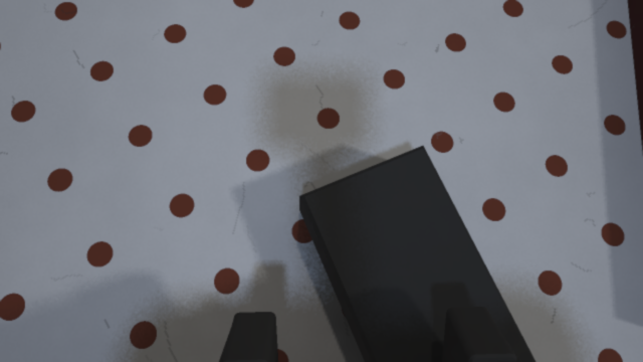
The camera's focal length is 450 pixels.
The block near (x=401, y=259): less than 0.08 meters from camera? Reply YES or NO. NO
Okay, the spot at pixel (x=383, y=213) versus the spot at pixel (x=479, y=155): which one's closer to the camera? spot at pixel (x=383, y=213)
Find out if the spot at pixel (x=372, y=151) is farther than 0.1 meters from the camera
Reply YES or NO. YES
depth from camera for the spot at pixel (x=615, y=36)
(in metres) 0.172
Please report the distance between the lens and the spot at pixel (x=50, y=118). (in metres) 0.152
Would you say the spot at pixel (x=240, y=290) sits under 0.08 meters away from the camera? Reply YES or NO. NO
the spot at pixel (x=50, y=184) further than 0.08 meters from cam
Reply YES or NO. YES
How far do you reckon the block near (x=401, y=259) is from the spot at pixel (x=615, y=36) (metres)? 0.129
